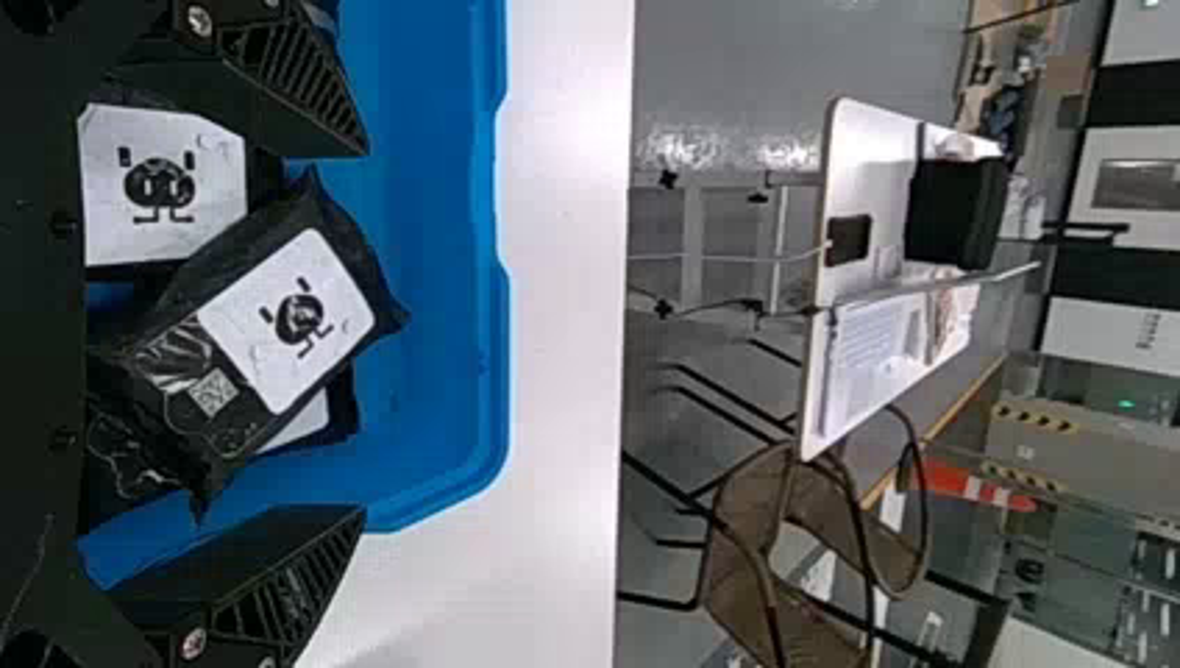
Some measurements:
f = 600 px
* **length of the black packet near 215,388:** 11.8 cm
